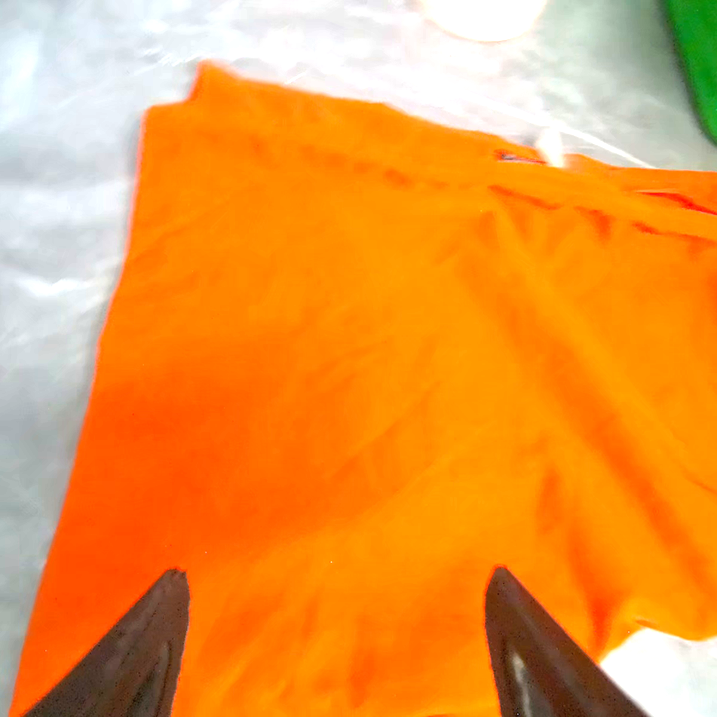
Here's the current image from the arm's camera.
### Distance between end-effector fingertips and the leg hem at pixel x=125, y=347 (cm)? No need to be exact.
15 centimetres

